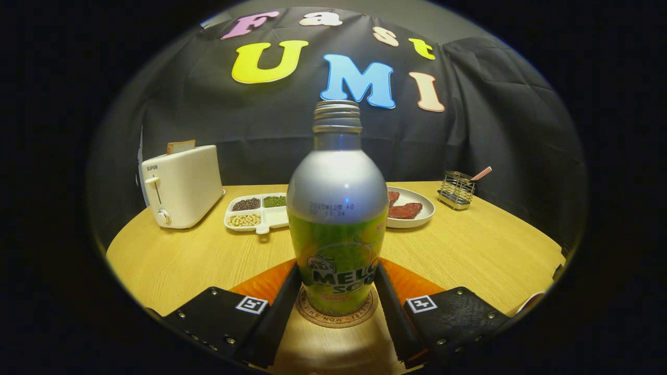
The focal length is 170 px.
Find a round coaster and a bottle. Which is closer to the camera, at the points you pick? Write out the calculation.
Round coaster: at (355, 318), depth ≈ 11.3 cm
Bottle: at (336, 189), depth ≈ 8.0 cm
Compare the depths: 8.0 < 11.3
Answer: bottle
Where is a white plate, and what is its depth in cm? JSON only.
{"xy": [408, 197], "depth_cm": 41.5}
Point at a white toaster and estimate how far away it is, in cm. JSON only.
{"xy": [198, 185], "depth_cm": 25.0}
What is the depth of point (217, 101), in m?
0.404
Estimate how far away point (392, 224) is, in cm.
28.6
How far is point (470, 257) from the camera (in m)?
0.201
